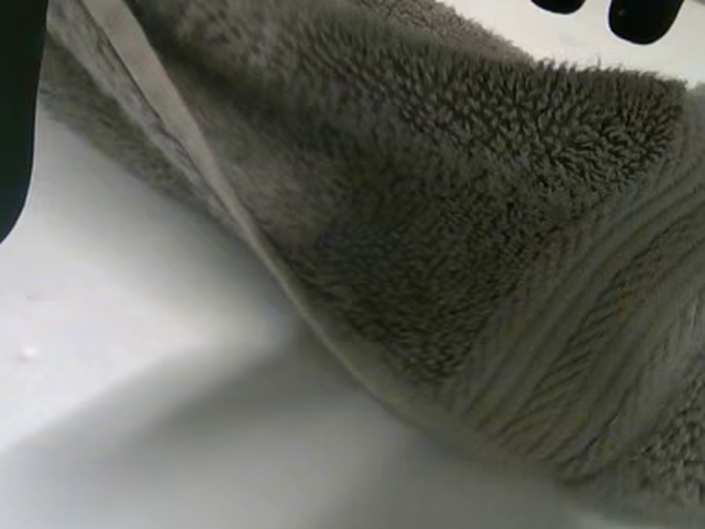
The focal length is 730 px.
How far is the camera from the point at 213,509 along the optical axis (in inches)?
7.85

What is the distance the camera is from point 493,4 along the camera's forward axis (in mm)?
455

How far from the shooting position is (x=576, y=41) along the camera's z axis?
0.435m

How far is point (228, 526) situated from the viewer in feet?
0.647

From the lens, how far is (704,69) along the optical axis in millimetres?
448

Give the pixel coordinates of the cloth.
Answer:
[557, 230]
